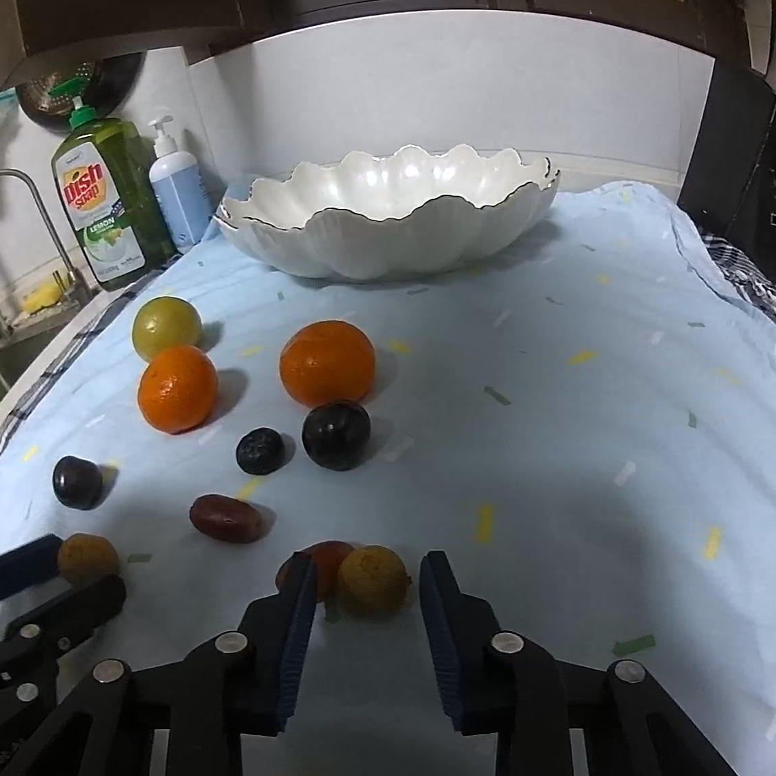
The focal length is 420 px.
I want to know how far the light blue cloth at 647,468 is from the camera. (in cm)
14.2
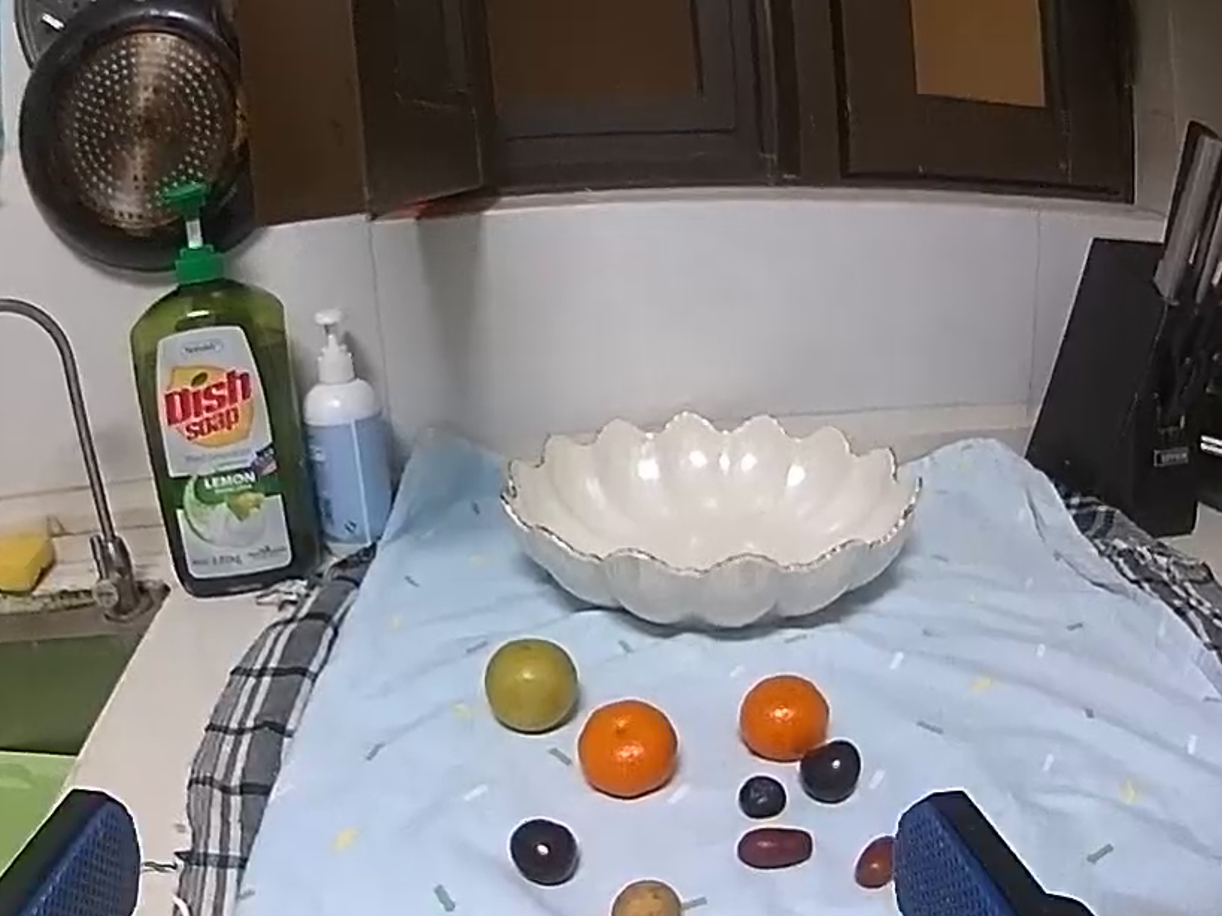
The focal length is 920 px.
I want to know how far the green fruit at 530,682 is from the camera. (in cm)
45.6
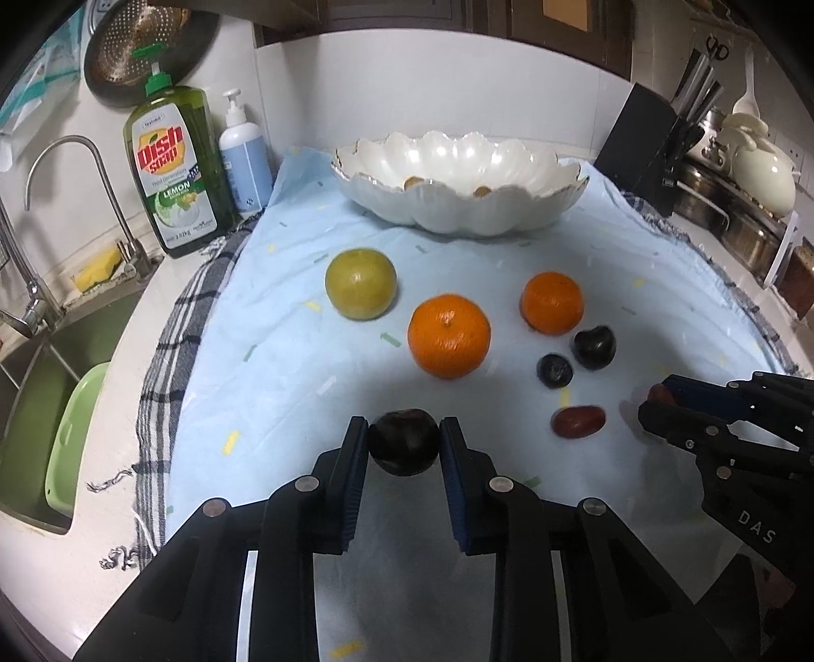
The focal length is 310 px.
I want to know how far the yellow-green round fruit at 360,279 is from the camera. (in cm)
18.7
